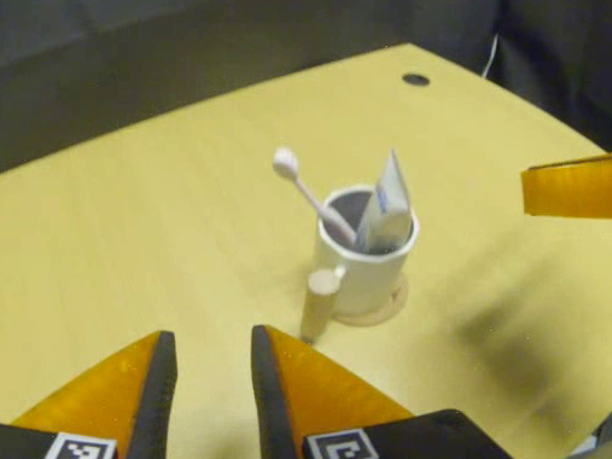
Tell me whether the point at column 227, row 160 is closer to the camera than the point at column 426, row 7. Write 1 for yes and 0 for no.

1

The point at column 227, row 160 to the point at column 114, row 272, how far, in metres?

0.218 metres.

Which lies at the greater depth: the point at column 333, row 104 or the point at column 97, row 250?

The point at column 333, row 104.

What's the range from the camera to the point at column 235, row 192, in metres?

0.436 metres.

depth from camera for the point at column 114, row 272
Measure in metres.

0.348 metres.

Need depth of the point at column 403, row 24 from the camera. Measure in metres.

0.672 metres.

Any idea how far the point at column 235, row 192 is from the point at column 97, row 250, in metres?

0.175 metres.

